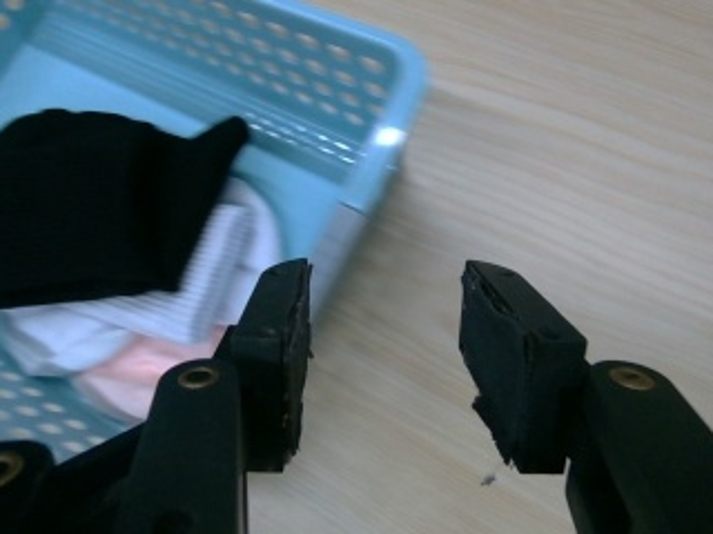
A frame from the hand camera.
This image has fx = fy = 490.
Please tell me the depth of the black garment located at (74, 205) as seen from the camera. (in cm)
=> 23.0 cm.
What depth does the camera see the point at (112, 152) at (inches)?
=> Depth: 9.2 in.
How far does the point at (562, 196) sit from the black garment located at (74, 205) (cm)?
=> 23.8 cm or so.
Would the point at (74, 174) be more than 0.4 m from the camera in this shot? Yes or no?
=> No.
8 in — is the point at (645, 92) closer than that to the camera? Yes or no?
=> No.
